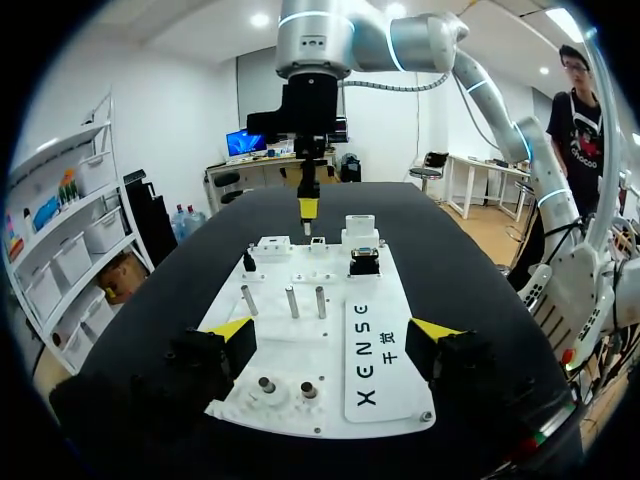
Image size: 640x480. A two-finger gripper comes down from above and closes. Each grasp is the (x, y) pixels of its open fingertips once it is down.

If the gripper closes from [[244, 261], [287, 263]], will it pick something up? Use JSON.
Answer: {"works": false, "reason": "misses"}

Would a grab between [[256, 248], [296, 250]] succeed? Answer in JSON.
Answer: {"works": true}

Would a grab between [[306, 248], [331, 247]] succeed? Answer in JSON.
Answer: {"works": true}

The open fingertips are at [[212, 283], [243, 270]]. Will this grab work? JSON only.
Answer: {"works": false, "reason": "finger_hits_object"}

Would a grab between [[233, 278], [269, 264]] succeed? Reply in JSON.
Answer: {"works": true}

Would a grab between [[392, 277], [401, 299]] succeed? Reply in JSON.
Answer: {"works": false, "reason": "misses"}

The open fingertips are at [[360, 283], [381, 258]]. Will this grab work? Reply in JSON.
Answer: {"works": true}

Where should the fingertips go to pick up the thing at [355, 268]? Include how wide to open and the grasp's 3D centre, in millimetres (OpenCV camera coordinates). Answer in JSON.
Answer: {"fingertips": [[332, 271], [394, 264]], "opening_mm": 85, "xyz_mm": [46, 32, 278]}

